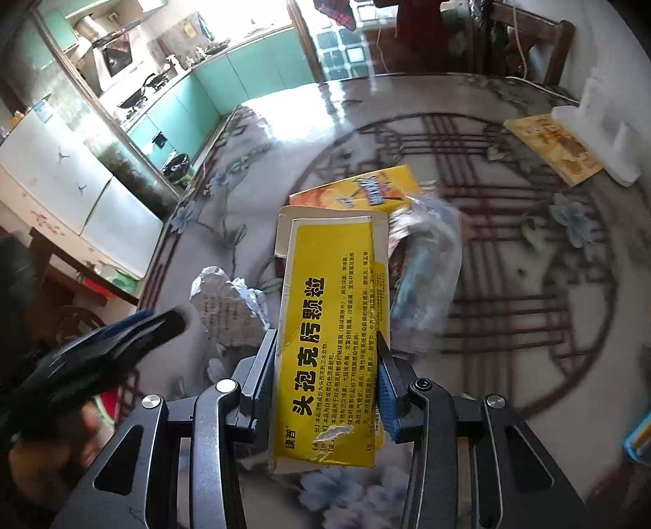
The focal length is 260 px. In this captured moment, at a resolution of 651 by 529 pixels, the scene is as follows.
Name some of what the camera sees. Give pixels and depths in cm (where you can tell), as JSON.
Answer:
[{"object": "thin yellow booklet", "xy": [553, 147]}, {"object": "clear plastic wrapper", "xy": [427, 269]}, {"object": "flat yellow medicine box", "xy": [330, 328], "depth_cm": 10.0}]

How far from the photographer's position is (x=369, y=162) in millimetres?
319

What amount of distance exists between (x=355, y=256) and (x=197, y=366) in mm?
236

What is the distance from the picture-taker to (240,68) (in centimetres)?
187.1

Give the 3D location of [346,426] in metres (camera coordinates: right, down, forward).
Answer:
(0.008, 0.060, 0.082)

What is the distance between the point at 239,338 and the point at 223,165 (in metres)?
0.337

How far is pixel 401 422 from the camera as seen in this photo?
0.217 ft

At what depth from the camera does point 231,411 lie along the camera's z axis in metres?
0.069

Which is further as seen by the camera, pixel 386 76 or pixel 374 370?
pixel 386 76

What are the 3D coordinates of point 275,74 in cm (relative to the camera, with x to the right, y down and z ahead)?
(-47.9, -184.4, 196.4)

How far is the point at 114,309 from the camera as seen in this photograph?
1.508 m

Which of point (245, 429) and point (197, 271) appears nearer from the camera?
point (245, 429)

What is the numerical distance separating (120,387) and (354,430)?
382 millimetres

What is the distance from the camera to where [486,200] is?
24.6cm

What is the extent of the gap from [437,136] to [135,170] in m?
1.898

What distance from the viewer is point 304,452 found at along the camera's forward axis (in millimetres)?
78

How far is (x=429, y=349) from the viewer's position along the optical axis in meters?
0.196

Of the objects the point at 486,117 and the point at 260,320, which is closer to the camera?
the point at 260,320
